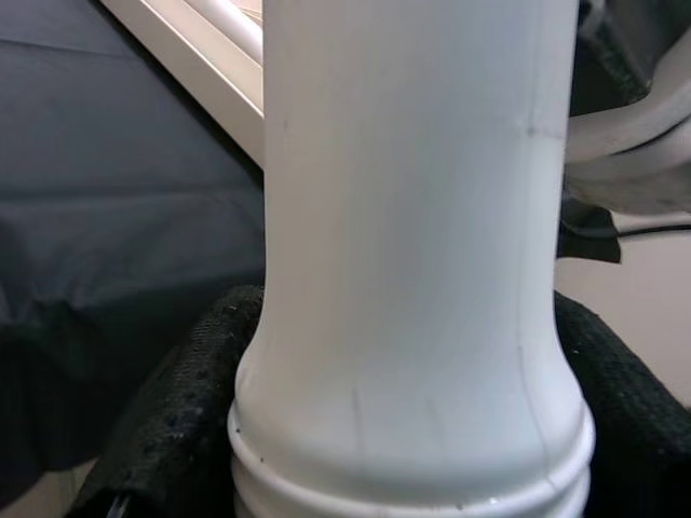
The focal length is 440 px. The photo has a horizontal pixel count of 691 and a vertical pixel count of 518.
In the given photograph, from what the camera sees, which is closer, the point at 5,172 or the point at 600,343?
the point at 600,343

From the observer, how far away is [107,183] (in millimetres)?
265

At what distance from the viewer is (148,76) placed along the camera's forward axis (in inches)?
15.30

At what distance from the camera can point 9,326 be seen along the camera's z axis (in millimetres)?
184

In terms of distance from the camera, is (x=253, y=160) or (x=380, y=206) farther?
(x=253, y=160)

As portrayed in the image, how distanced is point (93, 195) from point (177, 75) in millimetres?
184

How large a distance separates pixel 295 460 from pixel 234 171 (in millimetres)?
304

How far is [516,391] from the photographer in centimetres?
5.5

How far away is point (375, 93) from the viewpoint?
54 millimetres

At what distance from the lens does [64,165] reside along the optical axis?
0.866ft

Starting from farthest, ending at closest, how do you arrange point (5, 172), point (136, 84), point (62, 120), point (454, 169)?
point (136, 84), point (62, 120), point (5, 172), point (454, 169)

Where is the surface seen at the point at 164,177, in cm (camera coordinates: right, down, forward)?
(-12.4, -5.4, 29.4)

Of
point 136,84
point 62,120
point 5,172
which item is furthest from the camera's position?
point 136,84

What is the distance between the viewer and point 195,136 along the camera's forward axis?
0.347m

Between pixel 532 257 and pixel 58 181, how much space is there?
0.907 ft

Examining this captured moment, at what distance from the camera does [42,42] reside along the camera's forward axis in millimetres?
365

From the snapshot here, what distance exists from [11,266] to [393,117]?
22.1 cm

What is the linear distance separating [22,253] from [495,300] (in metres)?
0.232

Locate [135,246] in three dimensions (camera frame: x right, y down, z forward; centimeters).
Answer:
(-11.5, -0.6, 23.5)

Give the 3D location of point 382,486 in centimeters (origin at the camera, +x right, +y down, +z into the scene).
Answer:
(0.4, 2.7, 5.1)

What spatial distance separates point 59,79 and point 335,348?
0.384 metres

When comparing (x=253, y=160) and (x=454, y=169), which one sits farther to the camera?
(x=253, y=160)

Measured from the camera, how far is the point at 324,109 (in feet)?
0.183
